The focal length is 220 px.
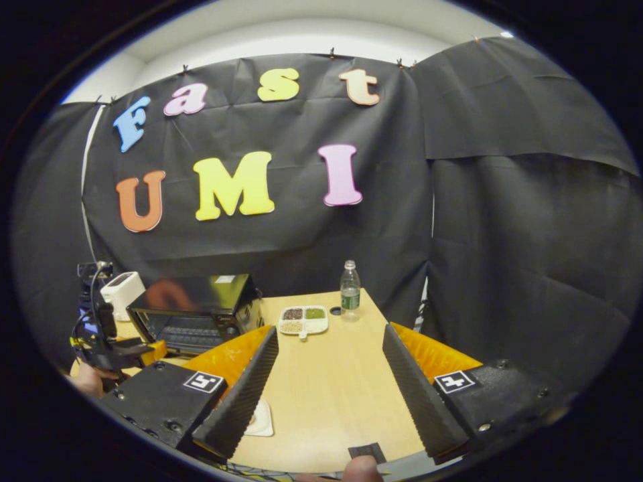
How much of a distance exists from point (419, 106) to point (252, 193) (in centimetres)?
98.5

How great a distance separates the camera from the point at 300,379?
405 millimetres

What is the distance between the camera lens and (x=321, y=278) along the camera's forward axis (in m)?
0.96

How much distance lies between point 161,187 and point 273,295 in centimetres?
78.8

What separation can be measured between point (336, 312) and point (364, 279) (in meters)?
0.34

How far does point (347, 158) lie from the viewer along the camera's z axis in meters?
0.86

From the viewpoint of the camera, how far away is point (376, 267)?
975mm

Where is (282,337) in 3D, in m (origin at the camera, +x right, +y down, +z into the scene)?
(-0.119, 0.322, 0.570)

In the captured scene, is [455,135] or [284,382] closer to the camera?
[284,382]

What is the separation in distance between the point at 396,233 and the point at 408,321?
0.58m

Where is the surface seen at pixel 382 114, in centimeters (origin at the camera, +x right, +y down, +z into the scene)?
(27.7, -68.4, 81.4)

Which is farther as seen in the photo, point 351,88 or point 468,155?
point 351,88

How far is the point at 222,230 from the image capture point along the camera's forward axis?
0.86 meters

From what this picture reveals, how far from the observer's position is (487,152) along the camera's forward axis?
21.42 inches

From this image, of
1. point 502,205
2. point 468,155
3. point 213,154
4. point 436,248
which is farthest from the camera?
point 436,248

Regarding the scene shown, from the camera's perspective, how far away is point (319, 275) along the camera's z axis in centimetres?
95.4

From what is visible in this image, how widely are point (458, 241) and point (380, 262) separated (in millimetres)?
379

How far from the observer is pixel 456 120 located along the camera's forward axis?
2.110 feet

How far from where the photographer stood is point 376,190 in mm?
912

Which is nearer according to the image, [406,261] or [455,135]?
[455,135]

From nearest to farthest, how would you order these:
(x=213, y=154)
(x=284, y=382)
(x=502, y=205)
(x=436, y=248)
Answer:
(x=284, y=382) → (x=502, y=205) → (x=213, y=154) → (x=436, y=248)

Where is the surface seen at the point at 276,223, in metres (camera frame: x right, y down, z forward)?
(-0.189, -0.082, 0.892)

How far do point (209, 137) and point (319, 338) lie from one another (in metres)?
1.00
